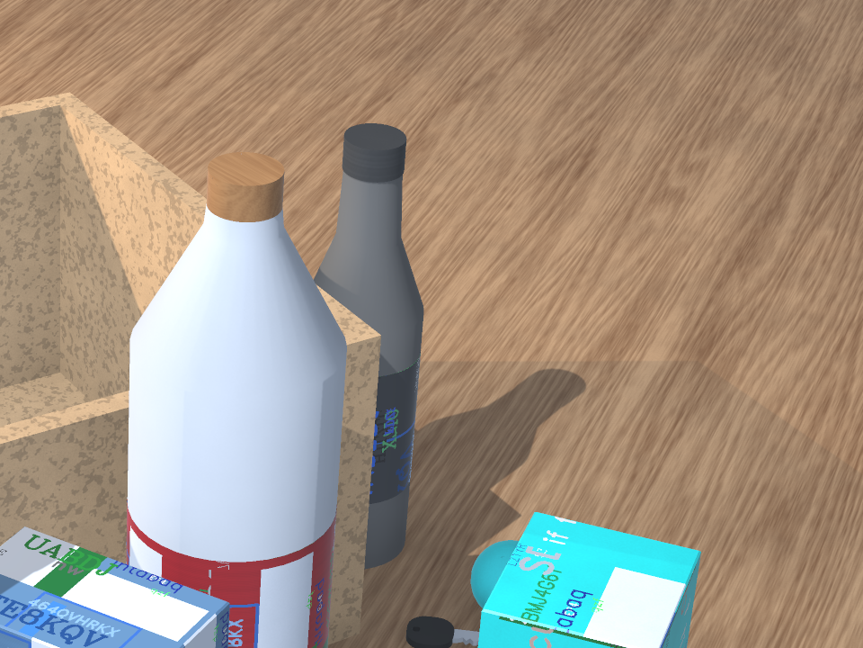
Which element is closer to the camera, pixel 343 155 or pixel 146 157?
pixel 343 155

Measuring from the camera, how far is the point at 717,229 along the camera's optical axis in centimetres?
166.9

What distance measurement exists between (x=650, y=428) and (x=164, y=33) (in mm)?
612

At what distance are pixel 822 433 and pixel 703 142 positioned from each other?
0.385m

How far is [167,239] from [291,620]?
0.302 m

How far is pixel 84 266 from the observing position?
1.385 m

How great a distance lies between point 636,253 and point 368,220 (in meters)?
0.443

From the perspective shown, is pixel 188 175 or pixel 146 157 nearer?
pixel 146 157

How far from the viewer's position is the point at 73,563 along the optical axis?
1006 mm

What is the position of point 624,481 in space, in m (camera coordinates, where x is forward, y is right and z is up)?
(1.393, 0.106, -0.087)

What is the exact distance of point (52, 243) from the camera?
1.401 metres

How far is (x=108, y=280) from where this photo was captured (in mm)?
1365

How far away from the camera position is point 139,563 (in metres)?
1.053

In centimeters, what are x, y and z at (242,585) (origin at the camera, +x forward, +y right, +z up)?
(103.7, -7.7, -10.7)

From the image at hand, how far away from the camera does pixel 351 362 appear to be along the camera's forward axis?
1167 millimetres

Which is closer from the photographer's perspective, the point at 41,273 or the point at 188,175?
the point at 41,273

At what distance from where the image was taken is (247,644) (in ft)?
3.451
